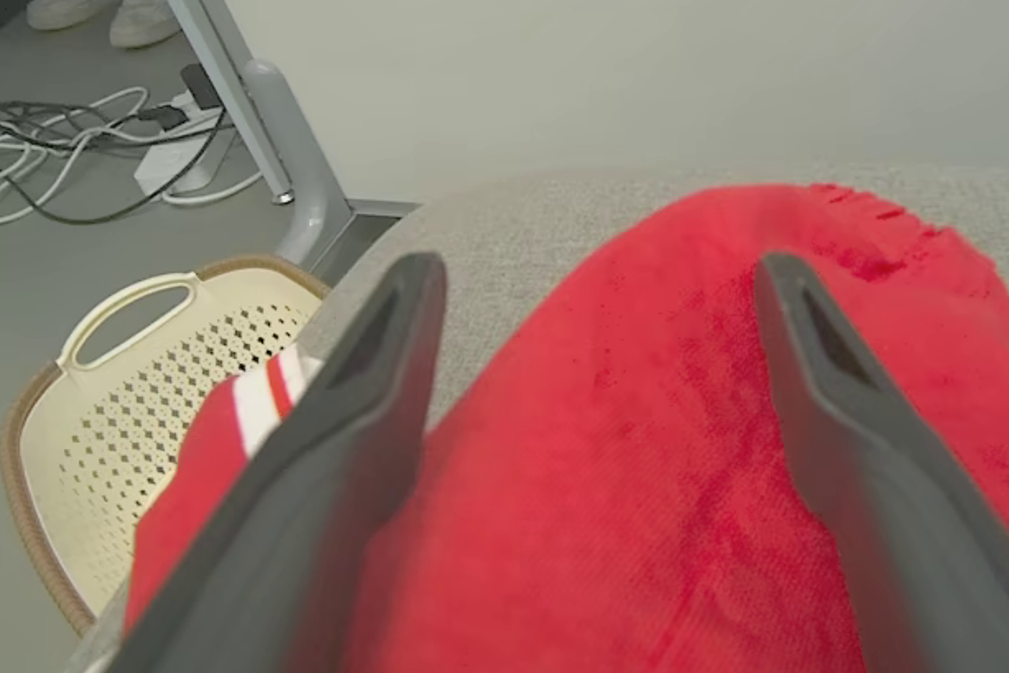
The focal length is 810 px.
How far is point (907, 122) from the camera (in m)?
0.576
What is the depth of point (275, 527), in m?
0.065
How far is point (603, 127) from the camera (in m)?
0.658
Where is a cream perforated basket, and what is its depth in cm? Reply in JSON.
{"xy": [130, 412], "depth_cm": 64.7}
